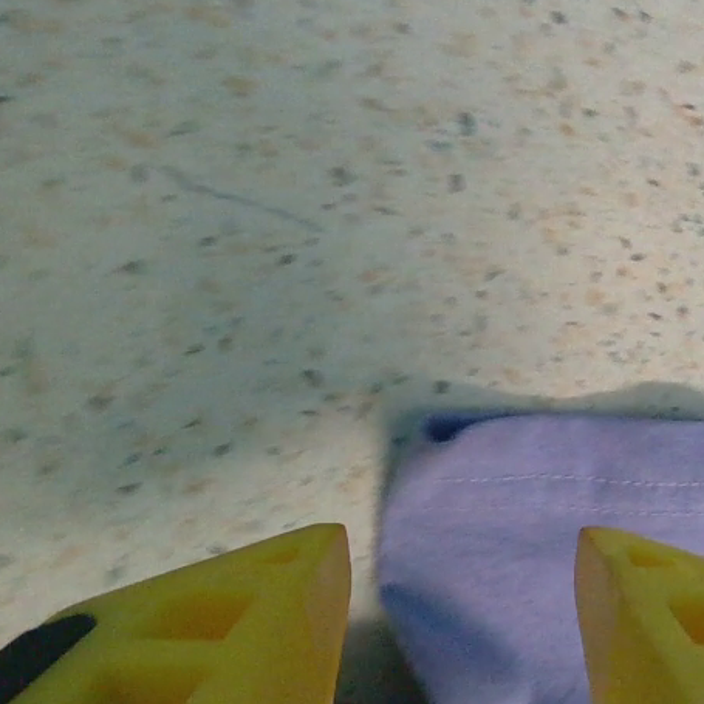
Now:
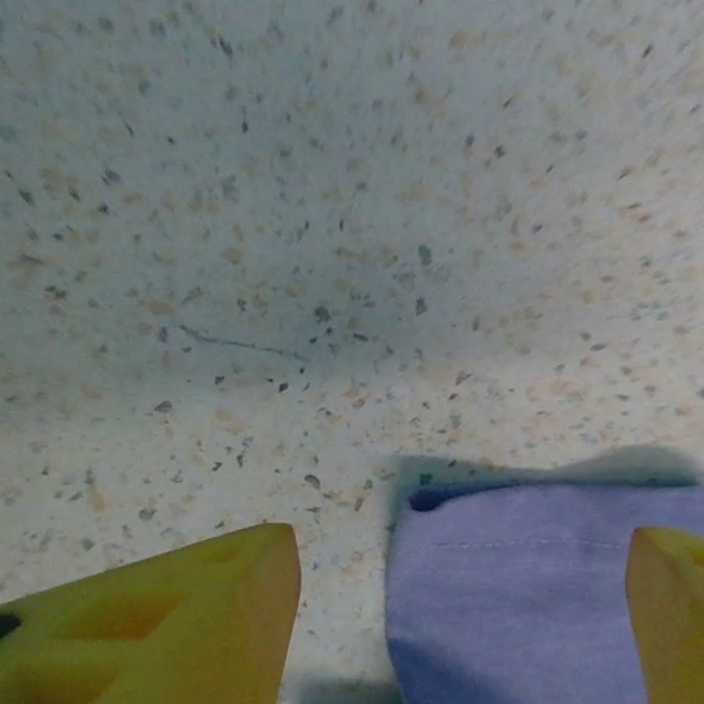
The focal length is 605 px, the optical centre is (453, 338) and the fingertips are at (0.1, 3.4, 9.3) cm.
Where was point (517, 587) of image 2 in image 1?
[523, 528]
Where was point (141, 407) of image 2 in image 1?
[104, 265]
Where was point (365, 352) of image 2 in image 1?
[389, 228]
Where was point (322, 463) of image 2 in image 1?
[325, 357]
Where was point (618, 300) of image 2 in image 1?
[662, 208]
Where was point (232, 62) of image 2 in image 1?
out of view
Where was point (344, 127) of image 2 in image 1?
out of view
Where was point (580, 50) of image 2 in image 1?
out of view
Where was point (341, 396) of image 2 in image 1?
[355, 279]
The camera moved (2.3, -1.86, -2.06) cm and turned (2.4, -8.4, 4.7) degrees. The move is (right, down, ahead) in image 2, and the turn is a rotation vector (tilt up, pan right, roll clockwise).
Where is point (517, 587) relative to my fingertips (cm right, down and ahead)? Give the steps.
Match in image 1: (523, 528)
Lens distortion: small
With the camera's turn undone = (523, 528) rotated by (-2.4, 8.4, -4.7) degrees = (634, 552)
Disparity in x = 634 − 517 = 117 px
Pixels from centre = 634 − 453 = 181 px
Depth = (focal length × move right − pixels from centre × move ahead) / disparity = (605 × 2.3 − 181 × (-2.06)) / 117 = (1391.5 − (-372.86)) / 117 = 1764.36 / 117 = 15.1 cm
Right of the camera = (x − centre x) × depth / focal length = (517 − 453) × 15.1 / 605 = 1.6 cm
Down from the camera = (y − centre y) × depth / focal length = (587 − 338) × 15.1 / 605 = 6.2 cm
From the fingertips = (right, down, depth) − fingertips = (1.6, 6.2, 15.1) − (0.1, 3.4, 9.3) = (1.5, 2.8, 5.8) cm
Between the fingers? no
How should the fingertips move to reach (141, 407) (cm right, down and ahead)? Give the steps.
Match in image 1: (104, 265)
Lens distortion: small
With the camera's turn undone = (104, 265) rotated by (-2.4, 8.4, -4.7) degrees = (211, 318)
Disparity in y = 318 − 407 = -89 px
Pixels from centre = 318 − 338 = -20 px
Depth = (focal length × move down − pixels from centre × move ahead) / disparity = (605 × (-1.86) − (-20) × (-2.06)) / (-89) = (-1125.3 − 41.2) / (-89) = -1166.5 / (-89) = 13.1 cm
Right of the camera = (x − centre x) × depth / focal length = (141 − 453) × 13.1 / 605 = -6.8 cm
Down from the camera = (y − centre y) × depth / focal length = (407 − 338) × 13.1 / 605 = 1.5 cm
From the fingertips = (right, down, depth) − fingertips = (-6.8, 1.5, 13.1) − (0.1, 3.4, 9.3) = (-6.9, -1.9, 3.8) cm
Between the fingers? no
